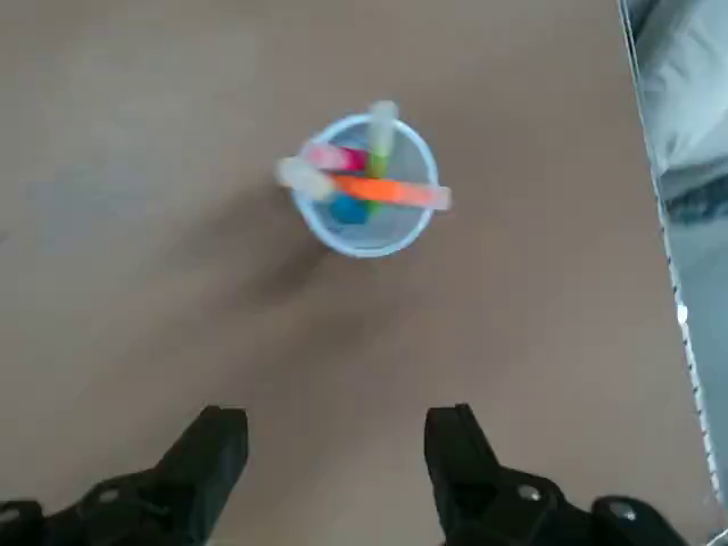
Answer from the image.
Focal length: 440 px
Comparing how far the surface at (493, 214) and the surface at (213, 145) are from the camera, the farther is the surface at (493, 214).
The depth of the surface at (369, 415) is 43.1 centimetres.
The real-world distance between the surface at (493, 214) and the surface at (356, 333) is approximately 17.1 centimetres.
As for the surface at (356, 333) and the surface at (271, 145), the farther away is the surface at (356, 333).
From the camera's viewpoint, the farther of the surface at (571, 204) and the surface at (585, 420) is the surface at (585, 420).
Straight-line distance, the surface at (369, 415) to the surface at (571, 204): 29.1 centimetres.
